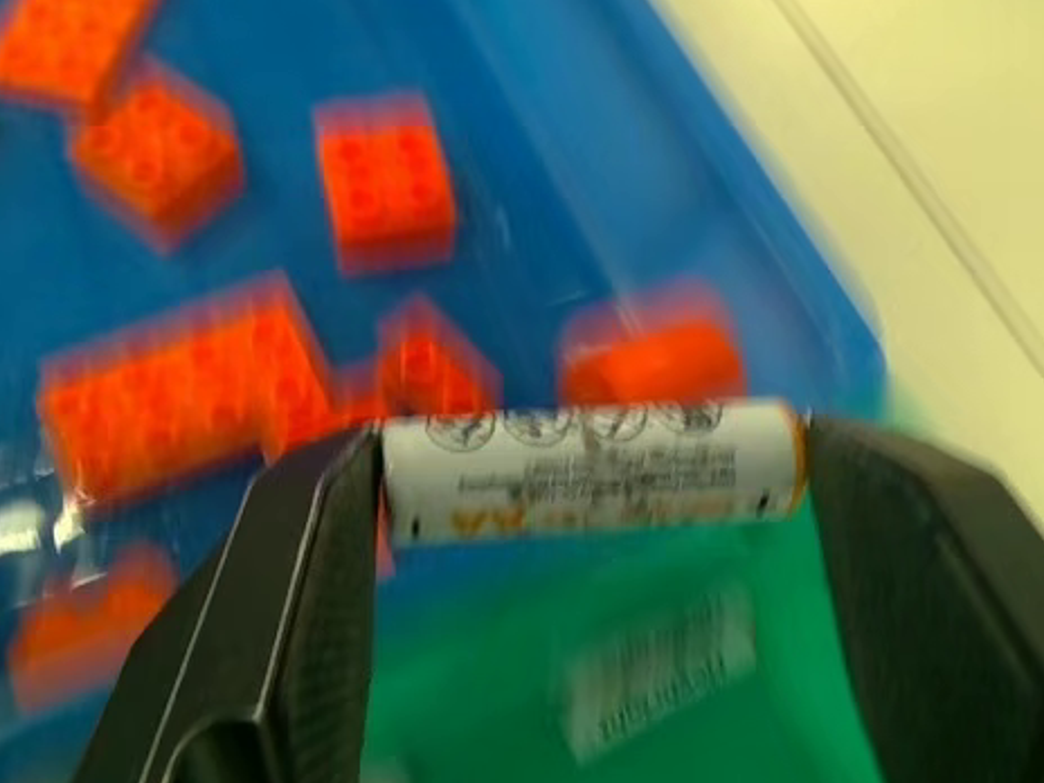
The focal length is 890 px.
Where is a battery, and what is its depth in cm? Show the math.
Location: (651, 466)
Edges: (385, 483), (801, 455)
Apparent size = sqrt((801 - 385)^2 + (483 - 455)^2) = 417 px
Real size ≈ 4.6 cm
Depth = focal length * real size / apparent size = 890 * 4.6 / 417 = 9.8 cm
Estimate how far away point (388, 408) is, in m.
0.21
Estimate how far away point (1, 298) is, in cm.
21.8
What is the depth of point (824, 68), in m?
0.28
